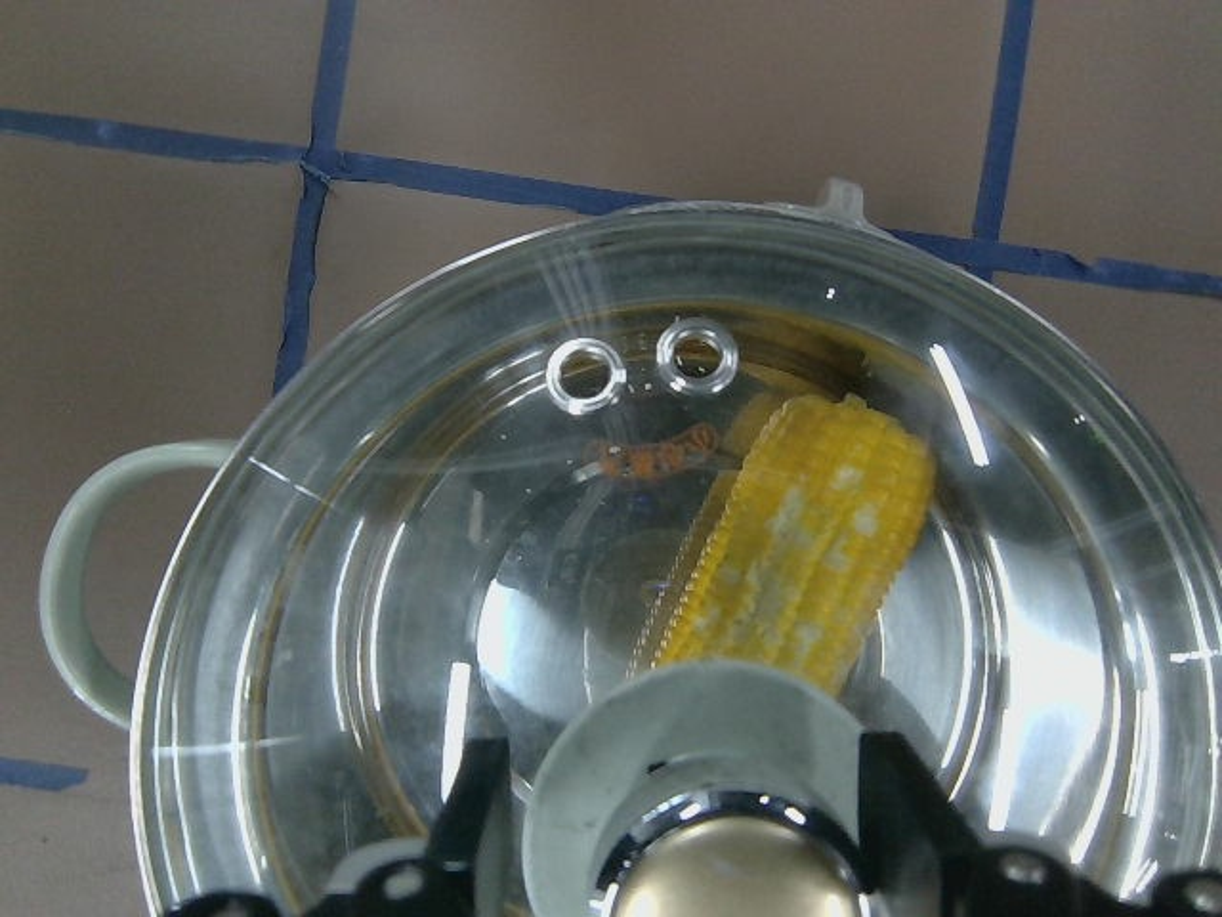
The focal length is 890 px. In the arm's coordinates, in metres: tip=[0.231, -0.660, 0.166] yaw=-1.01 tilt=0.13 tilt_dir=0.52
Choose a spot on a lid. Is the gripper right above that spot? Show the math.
Lid: pixel (447, 539)
Spot straight below the gripper: (680, 778)
Error right in the picture: about -0.064 m
Error up in the picture: about 0.035 m
Picture right, in the arm's axes = (cos(yaw), sin(yaw)) = (cos(-1.01), sin(-1.01)) = (0.532, -0.847)
Picture up, in the arm's axes = (-sin(yaw), cos(yaw)) = (0.847, 0.532)
Move = error right * picture right + error up * picture up = -0.064 * (0.532, -0.847) + 0.035 * (0.847, 0.532) = (-0.004, 0.073) m
Target = tip + move = (0.231, -0.660) + (-0.004, 0.073) = (0.227, -0.587) m
Length of the move = sqrt((-0.004)^2 + 0.073^2) = 0.073 m
Lined up (within 0.02 m)? 0.073 >= 0.02, so no
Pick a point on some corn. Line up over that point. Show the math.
Corn: pixel (812, 535)
Spot straight below the gripper: (680, 778)
Error right in the picture: about 0.040 m
Error up in the picture: about 0.037 m
Picture right, in the arm's axes = (cos(yaw), sin(yaw)) = (cos(-1.01), sin(-1.01)) = (0.532, -0.847)
Picture up, in the arm's axes = (-sin(yaw), cos(yaw)) = (0.847, 0.532)
Move = error right * picture right + error up * picture up = 0.040 * (0.532, -0.847) + 0.037 * (0.847, 0.532) = (0.053, -0.014) m
Target = tip + move = (0.231, -0.660) + (0.053, -0.014) = (0.284, -0.674) m
Length of the move = sqrt(0.053^2 + (-0.014)^2) = 0.055 m
Lined up before the move (within 0.02 m)? 0.055 >= 0.02, so no
